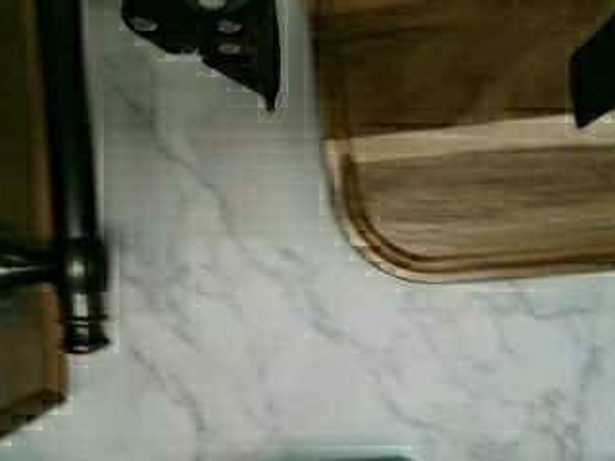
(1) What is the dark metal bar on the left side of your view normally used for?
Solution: It is normally used as a handle to pull open a door or drawer.
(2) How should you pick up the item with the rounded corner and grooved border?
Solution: Grip it firmly by an edge and keep it level
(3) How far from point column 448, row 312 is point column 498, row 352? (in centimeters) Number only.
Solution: 3.8
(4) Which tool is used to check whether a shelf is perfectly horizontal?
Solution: A spirit level
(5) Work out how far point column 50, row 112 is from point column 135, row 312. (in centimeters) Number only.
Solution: 13.8
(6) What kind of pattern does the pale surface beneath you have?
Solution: Grey marble-like veins
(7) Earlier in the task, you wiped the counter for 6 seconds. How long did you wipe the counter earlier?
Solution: 6 seconds
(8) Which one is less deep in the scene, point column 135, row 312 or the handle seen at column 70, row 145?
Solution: handle seen at column 70, row 145
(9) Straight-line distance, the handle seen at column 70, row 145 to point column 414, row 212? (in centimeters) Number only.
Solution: 19.0
